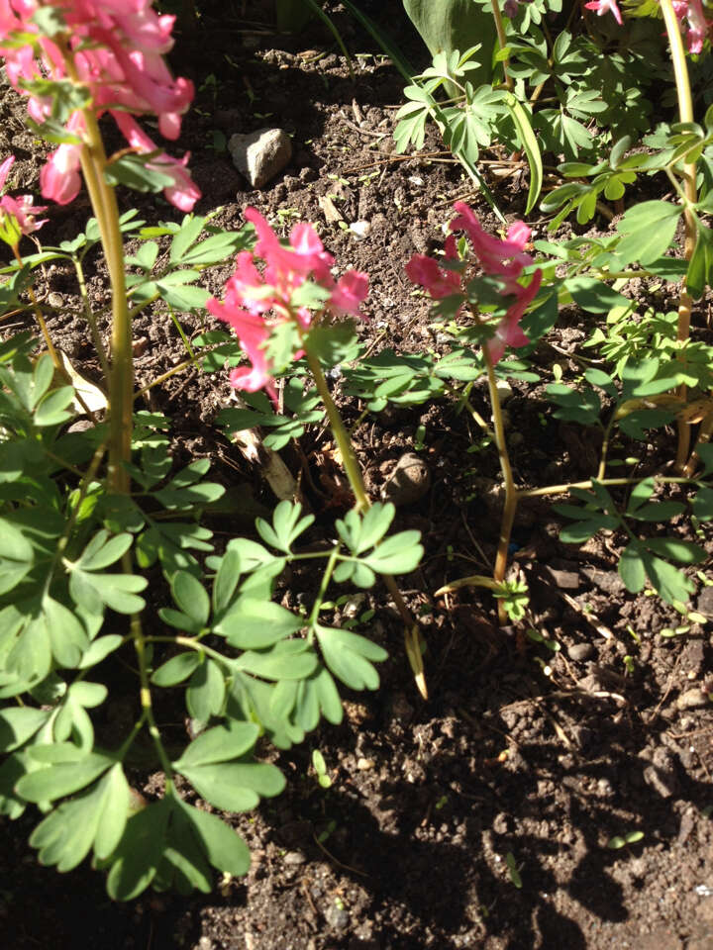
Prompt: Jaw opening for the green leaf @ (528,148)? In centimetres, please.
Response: I'd put it at 0.6 cm.

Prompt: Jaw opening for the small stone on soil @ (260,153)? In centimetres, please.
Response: I'd put it at 2.4 cm.

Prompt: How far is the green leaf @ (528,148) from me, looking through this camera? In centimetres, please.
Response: The depth is 49.5 cm.

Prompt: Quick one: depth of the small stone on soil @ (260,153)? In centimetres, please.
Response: Close to 54.7 cm.

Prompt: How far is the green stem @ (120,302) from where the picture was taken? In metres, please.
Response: That's 0.363 m.

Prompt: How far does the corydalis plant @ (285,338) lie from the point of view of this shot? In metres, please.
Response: About 0.326 m from the camera.

